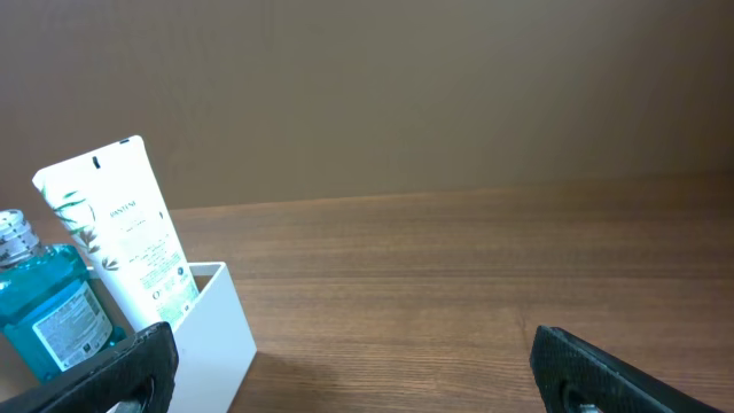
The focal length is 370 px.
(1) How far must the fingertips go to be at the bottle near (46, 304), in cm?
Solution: around 31.0 centimetres
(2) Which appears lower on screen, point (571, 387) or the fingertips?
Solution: point (571, 387)
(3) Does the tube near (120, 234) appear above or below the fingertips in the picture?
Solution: above
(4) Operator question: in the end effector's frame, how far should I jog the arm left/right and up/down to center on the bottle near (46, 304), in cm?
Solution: 24.4 centimetres left, 11.5 centimetres down
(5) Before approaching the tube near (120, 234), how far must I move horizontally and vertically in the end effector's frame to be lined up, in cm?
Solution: 16.3 centimetres left, 4.9 centimetres down
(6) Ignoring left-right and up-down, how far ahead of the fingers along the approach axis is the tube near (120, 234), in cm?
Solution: around 14.3 centimetres
